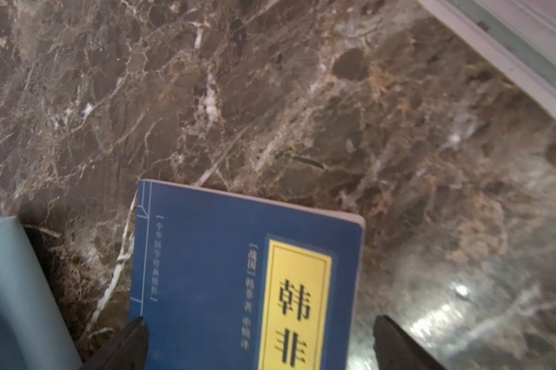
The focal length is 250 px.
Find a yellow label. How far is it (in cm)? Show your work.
Location: (296, 293)
Edges: (263, 314), (324, 321)
Size in pixels = sqrt((324 - 263)^2 + (321 - 314)^2) = 61 px
Actual size ≈ 3.1 cm
Depth = focal length * actual size / size in pixels = 250 * 3.1 / 61 = 12.7 cm
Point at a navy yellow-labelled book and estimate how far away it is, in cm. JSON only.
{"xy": [245, 267], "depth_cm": 12.9}
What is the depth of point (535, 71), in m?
0.107
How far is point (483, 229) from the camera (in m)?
0.109
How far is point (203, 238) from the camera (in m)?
0.138
